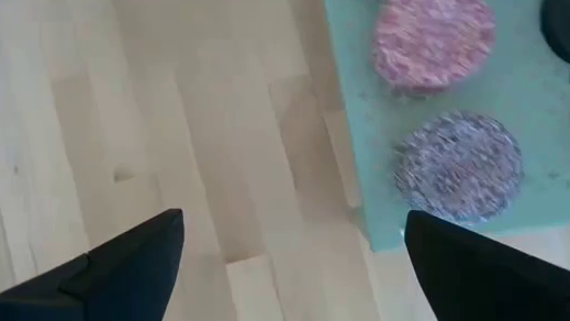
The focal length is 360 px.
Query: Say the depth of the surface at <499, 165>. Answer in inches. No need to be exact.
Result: 8 in.
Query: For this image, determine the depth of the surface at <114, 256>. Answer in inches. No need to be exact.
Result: 3 in.
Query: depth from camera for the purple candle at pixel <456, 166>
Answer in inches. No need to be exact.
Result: 8 in.
